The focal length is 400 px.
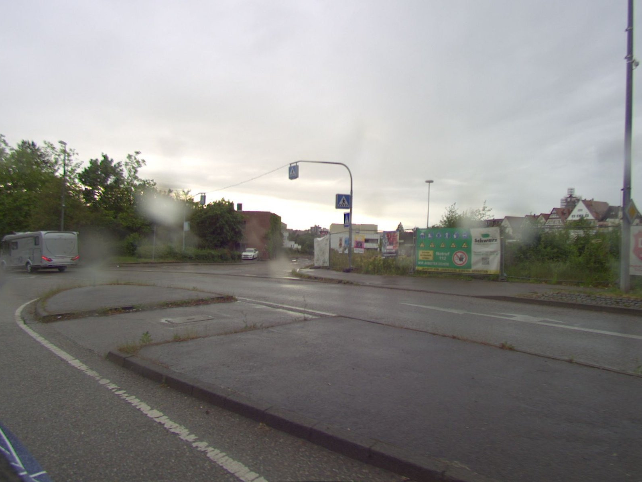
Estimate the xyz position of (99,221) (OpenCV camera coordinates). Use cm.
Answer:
(-2081, -176, 3772)

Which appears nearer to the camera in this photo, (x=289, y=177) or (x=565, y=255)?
(x=565, y=255)

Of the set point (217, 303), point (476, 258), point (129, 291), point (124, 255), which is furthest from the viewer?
point (124, 255)

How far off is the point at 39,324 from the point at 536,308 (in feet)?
34.2

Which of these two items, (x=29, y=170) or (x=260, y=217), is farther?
(x=260, y=217)

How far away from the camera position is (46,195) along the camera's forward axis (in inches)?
1455

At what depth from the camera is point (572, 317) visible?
7.97m

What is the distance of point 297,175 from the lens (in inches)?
956

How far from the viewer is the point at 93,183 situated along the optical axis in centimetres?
3976

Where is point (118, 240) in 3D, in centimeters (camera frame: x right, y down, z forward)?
(-2149, -1, 4258)

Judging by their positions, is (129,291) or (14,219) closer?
(129,291)

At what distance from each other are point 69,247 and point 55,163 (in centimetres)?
3353

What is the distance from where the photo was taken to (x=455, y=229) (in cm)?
1571

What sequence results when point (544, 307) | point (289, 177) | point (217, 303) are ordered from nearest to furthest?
point (544, 307) → point (217, 303) → point (289, 177)

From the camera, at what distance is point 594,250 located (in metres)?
13.8

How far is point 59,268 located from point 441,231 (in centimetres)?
2346

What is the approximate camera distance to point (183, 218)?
139ft

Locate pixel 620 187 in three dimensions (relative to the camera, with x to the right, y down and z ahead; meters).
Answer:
(6.72, -1.15, 8.93)

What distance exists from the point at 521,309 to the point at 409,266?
834 centimetres

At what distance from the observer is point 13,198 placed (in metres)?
44.6

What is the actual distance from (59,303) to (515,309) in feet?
36.1

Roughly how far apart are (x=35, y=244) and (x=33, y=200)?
1930cm

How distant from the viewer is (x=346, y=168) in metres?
21.4
